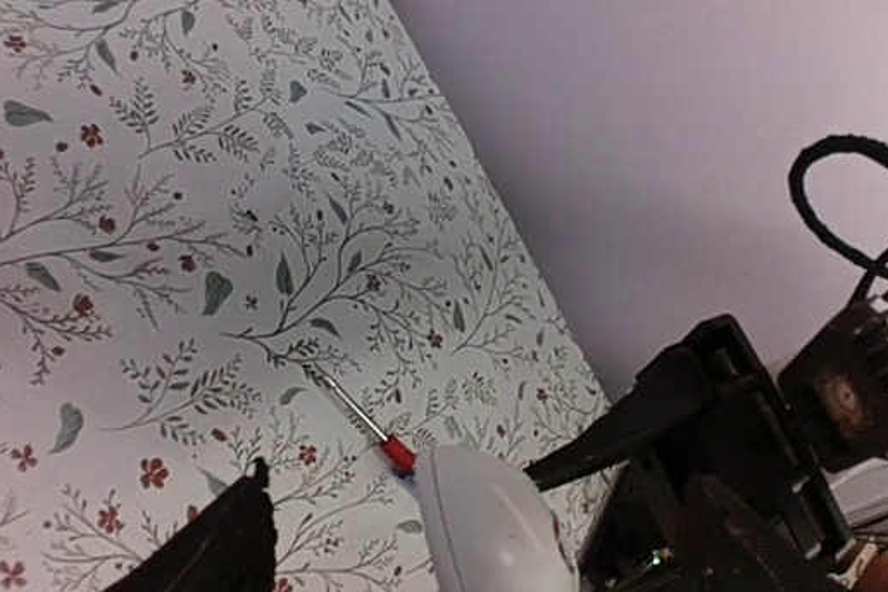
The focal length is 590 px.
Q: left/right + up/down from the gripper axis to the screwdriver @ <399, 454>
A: Left by 5.3 cm; down by 22.0 cm.
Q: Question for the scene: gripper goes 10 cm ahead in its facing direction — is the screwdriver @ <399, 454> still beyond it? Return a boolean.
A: True
